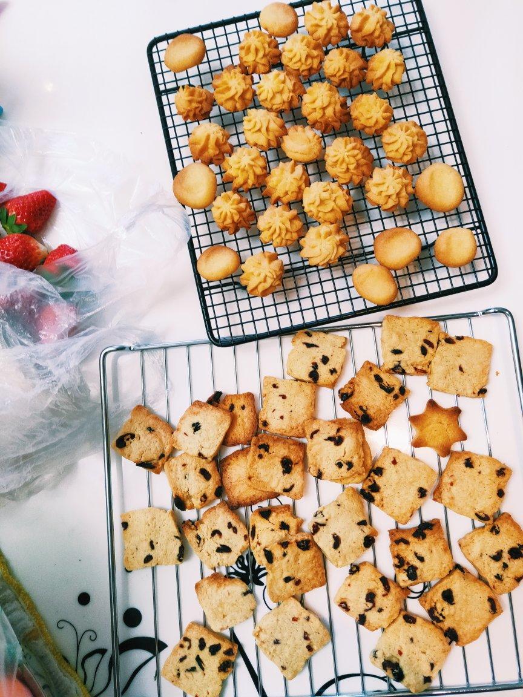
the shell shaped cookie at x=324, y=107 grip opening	0.040 m.
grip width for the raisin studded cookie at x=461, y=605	0.050 m.
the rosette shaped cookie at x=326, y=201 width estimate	0.039 m.
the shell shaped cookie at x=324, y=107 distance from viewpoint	0.700 m.
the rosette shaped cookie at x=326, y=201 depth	0.696 m.
